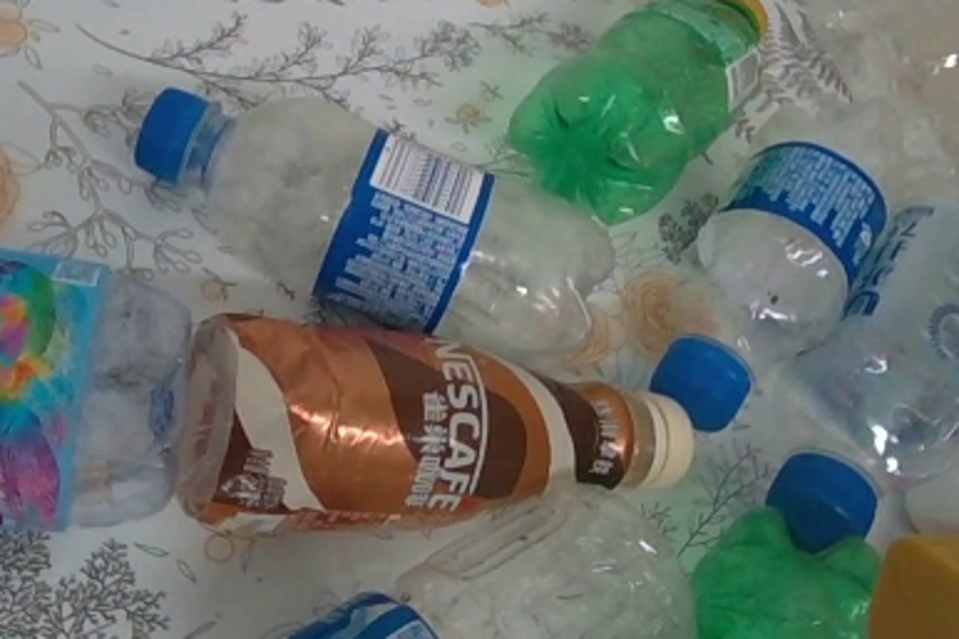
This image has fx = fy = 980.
The span of the brown Nescafe bottle near x=416, y=426 from edge to edge is 0.05 meters.
